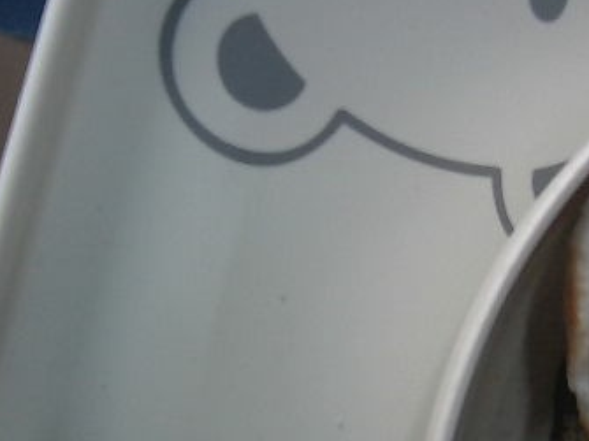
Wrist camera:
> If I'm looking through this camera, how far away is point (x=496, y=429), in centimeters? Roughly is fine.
16 cm
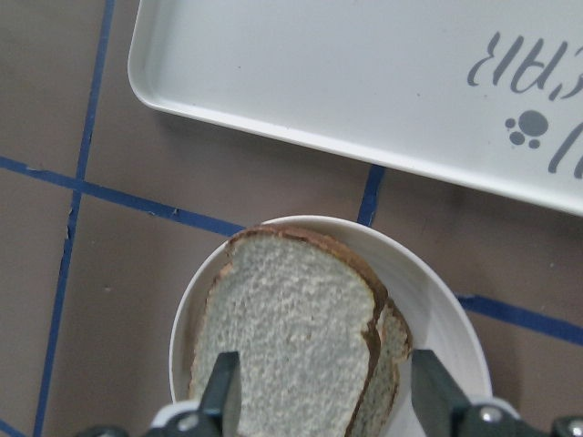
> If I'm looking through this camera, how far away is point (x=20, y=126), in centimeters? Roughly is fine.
38 cm
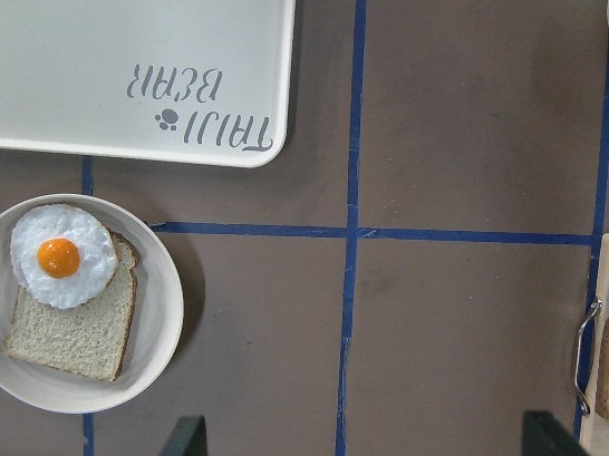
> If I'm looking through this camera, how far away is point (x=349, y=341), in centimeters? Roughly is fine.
49 cm
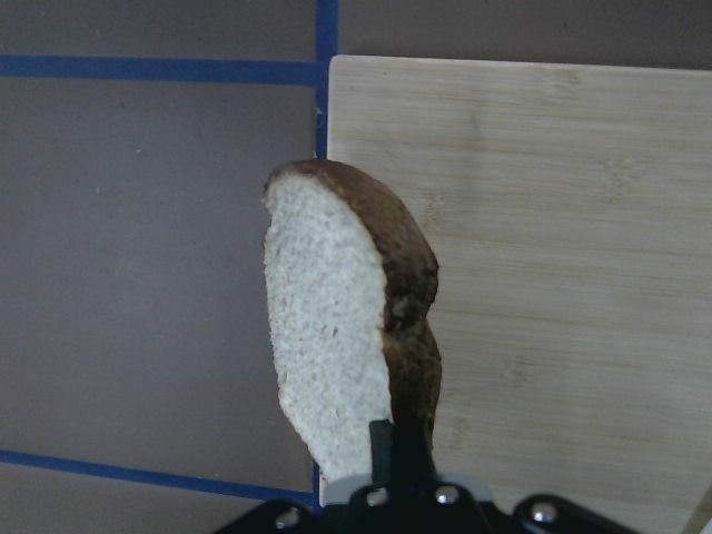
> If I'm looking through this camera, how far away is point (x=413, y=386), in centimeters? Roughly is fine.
15 cm
